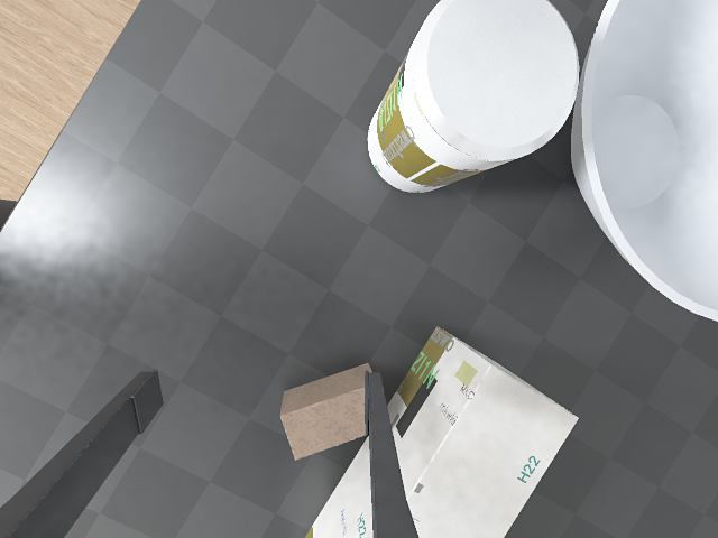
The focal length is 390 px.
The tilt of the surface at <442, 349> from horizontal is 90 degrees.
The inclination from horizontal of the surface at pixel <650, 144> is 0 degrees.
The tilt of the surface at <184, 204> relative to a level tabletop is 0 degrees.
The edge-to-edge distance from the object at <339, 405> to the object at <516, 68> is 120 mm.
